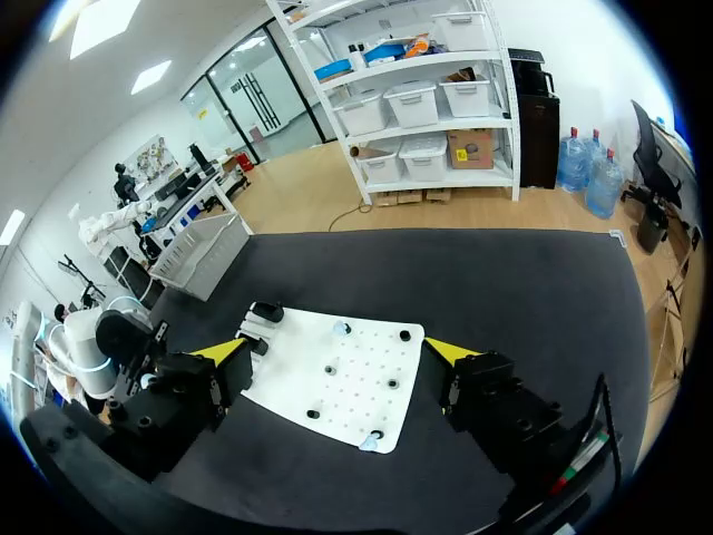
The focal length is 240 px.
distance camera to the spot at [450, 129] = 124.5 cm
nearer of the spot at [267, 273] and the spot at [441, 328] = the spot at [441, 328]
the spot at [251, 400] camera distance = 27.8 cm
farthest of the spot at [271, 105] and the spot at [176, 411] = the spot at [271, 105]
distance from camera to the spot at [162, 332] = 24.6 cm
